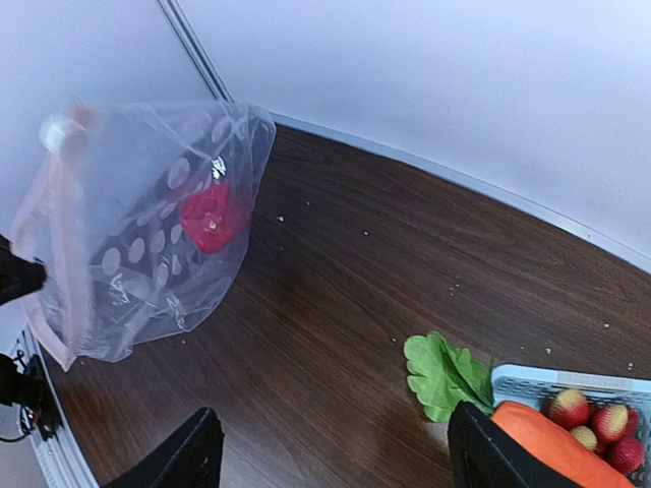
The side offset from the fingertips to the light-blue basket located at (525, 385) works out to 17.8 centimeters right.
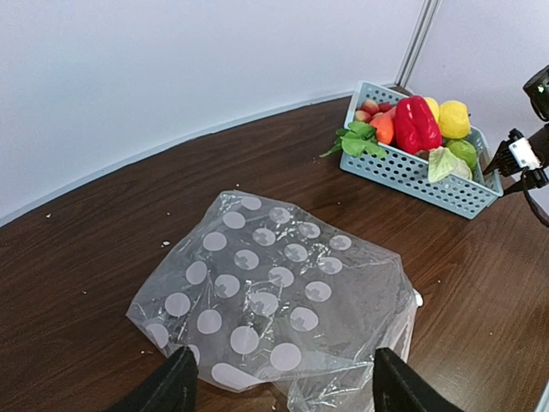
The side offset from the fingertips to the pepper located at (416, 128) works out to 19.9 centimeters right.
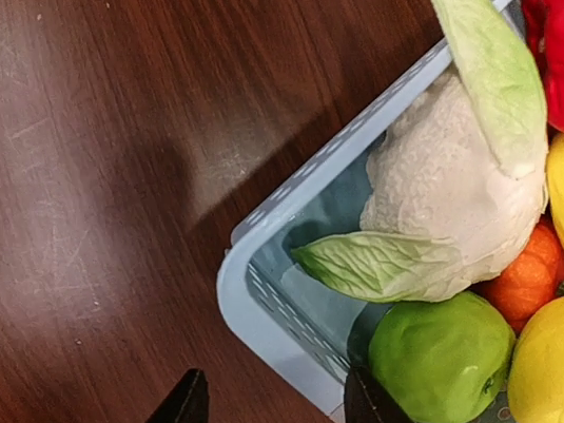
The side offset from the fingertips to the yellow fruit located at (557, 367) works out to 12.7 centimeters right.
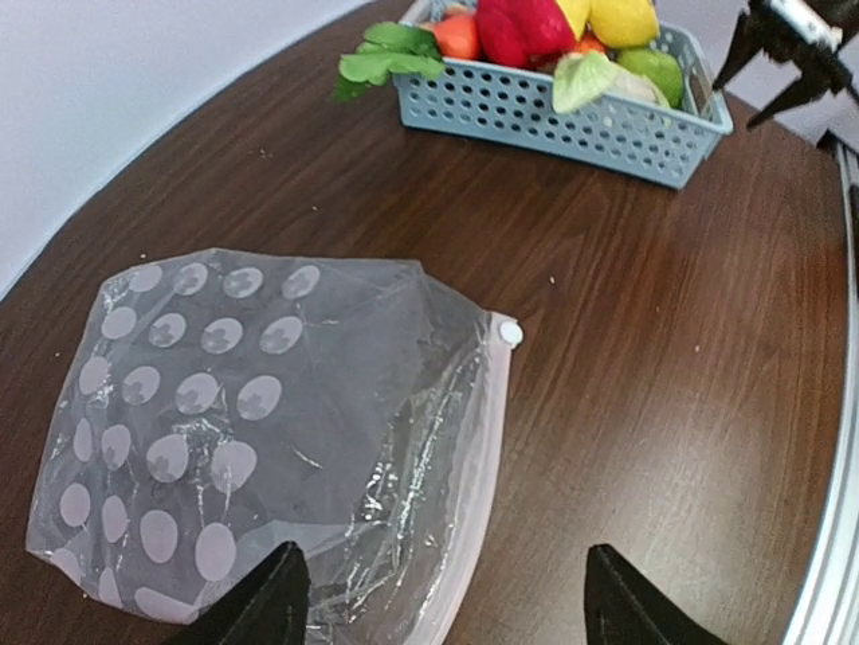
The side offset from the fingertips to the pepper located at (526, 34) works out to 5.9 centimeters right.
